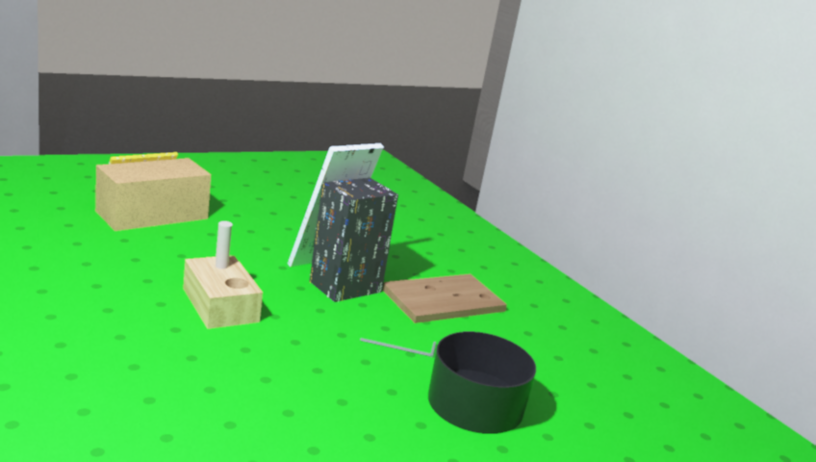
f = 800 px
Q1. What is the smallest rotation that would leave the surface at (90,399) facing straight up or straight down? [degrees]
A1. 0

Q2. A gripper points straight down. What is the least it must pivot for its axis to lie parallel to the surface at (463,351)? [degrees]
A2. 1

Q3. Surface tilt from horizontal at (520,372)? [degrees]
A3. 89

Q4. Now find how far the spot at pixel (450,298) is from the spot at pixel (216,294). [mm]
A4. 301

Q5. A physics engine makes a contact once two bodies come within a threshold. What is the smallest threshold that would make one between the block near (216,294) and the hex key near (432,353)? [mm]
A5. 115

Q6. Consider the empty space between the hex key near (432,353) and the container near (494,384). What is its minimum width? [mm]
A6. 37

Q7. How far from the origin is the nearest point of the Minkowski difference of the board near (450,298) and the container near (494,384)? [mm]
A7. 111

